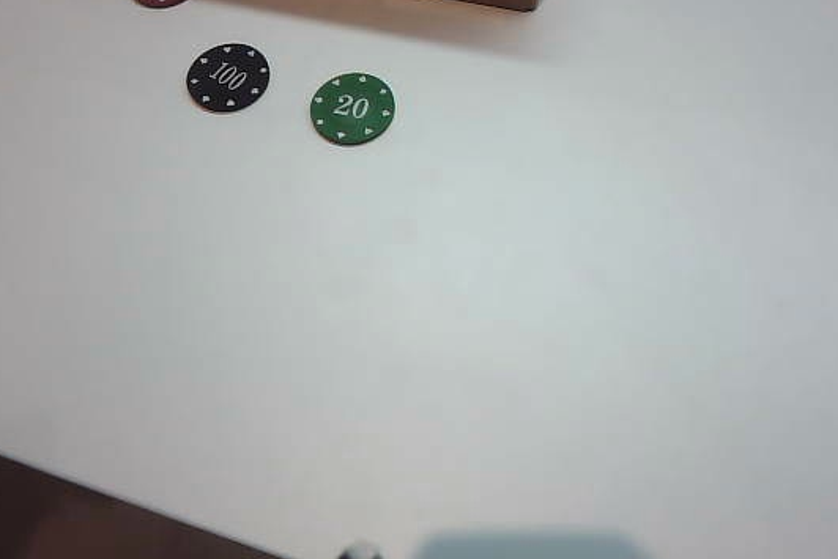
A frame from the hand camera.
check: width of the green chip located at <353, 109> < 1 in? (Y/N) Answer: N
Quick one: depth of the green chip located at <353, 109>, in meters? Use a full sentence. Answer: The camera is separated from the green chip located at <353, 109> by 0.325 m.
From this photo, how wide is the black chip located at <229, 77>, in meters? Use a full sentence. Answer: The black chip located at <229, 77> has a width of 0.039 m.
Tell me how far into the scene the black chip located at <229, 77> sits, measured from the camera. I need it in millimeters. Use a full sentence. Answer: Along the camera's viewing axis, the black chip located at <229, 77> is 337 mm out.
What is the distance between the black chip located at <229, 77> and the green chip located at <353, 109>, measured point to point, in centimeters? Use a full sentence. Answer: The actual distance between the black chip located at <229, 77> and the green chip located at <353, 109> is close to 6.3 cm.
